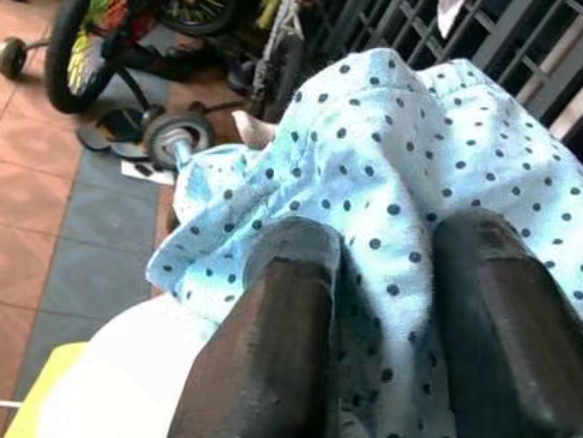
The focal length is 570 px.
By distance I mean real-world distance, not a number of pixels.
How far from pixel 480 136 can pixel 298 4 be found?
1625 mm

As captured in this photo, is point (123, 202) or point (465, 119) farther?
point (123, 202)

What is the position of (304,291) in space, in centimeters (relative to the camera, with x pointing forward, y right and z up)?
(7.0, 0.2, -0.9)

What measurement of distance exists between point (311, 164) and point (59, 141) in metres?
1.384

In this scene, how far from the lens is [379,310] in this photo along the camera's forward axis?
0.083 metres

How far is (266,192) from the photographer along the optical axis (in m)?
0.114

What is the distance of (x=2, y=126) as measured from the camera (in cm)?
132.9

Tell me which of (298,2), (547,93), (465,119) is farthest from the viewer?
(298,2)

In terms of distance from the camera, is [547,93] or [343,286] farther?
[547,93]

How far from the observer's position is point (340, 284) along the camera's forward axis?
87 millimetres

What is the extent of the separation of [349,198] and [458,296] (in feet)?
0.086

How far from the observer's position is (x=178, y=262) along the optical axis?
0.129 metres

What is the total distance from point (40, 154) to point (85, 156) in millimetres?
96

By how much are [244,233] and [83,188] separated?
1.258 metres

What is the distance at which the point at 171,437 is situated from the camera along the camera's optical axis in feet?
0.204

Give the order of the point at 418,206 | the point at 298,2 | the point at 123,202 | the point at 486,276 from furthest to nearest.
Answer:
1. the point at 298,2
2. the point at 123,202
3. the point at 418,206
4. the point at 486,276

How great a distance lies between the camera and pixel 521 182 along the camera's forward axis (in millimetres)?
112

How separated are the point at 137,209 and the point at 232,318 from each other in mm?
1290

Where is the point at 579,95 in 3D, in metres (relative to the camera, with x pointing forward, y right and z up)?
(1.115, 0.587, 0.252)

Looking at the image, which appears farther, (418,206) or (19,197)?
(19,197)

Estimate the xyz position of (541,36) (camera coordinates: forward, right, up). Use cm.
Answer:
(111.0, 50.5, 37.0)

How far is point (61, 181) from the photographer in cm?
128.6

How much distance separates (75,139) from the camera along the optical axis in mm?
1401
